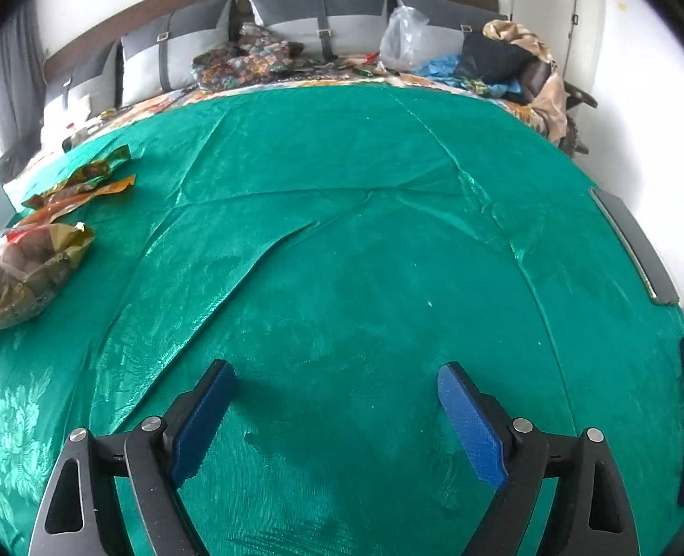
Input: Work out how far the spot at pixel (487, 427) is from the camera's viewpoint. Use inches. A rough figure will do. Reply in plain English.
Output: Estimated at 3 inches.
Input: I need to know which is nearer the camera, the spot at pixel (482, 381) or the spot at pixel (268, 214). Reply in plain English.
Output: Should be the spot at pixel (482, 381).
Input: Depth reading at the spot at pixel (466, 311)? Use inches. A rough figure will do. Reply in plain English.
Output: Its depth is about 5 inches.
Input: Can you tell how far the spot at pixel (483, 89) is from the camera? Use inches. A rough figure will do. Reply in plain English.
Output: Depth: 28 inches.
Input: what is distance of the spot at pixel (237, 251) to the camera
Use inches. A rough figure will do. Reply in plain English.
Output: It's 6 inches away.
